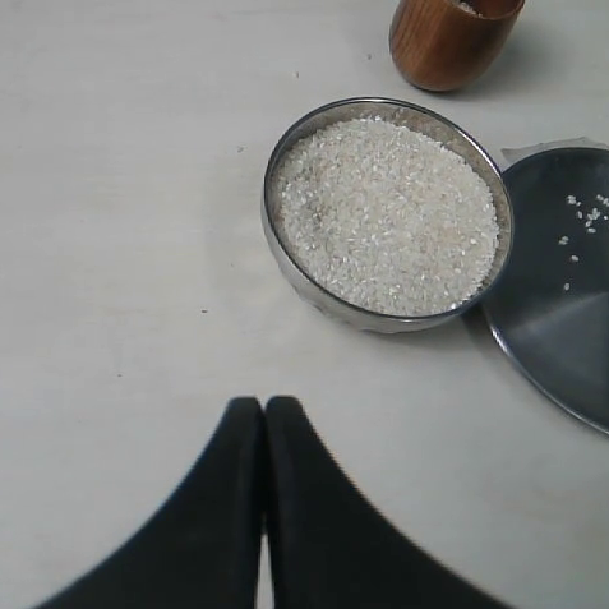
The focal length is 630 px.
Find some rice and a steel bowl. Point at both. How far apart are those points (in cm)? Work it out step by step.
Rice: at (387, 217), depth ≈ 35.6 cm
Steel bowl: at (404, 114), depth ≈ 37.0 cm
Difference in the image plane ≈ 6.3 cm
Depth difference = 37.0 - 35.6 = 1.4 cm
Total distance = √(difference in the image plane² + depth difference²) = √(6.3² + 1.4²) = 6.5 cm
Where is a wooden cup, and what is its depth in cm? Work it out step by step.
Location: (443, 45)
Edge pixels: (390, 45), (502, 45)
Size in pixels = 502 - 390 = 112 px
Actual size ≈ 7.3 cm
Depth = focal length × actual size / size in pixels = 630 × 7.3 / 112 = 41.1 cm
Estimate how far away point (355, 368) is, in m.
0.366
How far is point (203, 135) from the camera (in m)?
0.419
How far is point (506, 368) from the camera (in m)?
0.379
